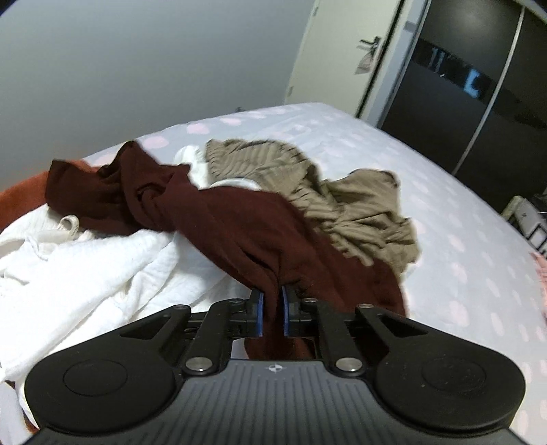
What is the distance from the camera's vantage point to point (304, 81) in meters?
2.132

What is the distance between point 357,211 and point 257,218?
7.68 inches

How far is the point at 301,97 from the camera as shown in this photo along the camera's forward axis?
2.225 meters

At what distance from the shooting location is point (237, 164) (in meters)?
0.342

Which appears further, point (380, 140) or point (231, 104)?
point (231, 104)

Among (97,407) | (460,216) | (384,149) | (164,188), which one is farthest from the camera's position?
(384,149)

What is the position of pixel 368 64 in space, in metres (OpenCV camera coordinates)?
(0.768, -1.345, 1.667)

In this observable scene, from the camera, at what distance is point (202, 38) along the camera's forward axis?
121.7cm

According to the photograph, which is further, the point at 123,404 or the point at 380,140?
the point at 380,140

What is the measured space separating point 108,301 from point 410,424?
0.196 meters

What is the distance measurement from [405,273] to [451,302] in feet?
0.459

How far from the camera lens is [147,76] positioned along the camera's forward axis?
1.128m

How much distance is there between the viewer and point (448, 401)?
0.038 m

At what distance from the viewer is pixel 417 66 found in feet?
5.154

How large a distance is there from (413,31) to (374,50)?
42.9cm

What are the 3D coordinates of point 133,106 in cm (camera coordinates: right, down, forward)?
(-81.9, -71.3, 119.1)

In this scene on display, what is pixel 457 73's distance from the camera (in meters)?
1.381

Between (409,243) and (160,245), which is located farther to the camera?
(409,243)

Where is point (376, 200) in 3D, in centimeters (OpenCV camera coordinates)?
(14.5, -4.2, 34.4)

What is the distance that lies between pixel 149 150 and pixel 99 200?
1.345ft

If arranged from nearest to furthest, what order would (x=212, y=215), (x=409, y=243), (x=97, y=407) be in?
1. (x=97, y=407)
2. (x=212, y=215)
3. (x=409, y=243)

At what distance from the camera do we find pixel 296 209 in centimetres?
22.9

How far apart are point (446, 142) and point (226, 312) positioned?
234.0cm
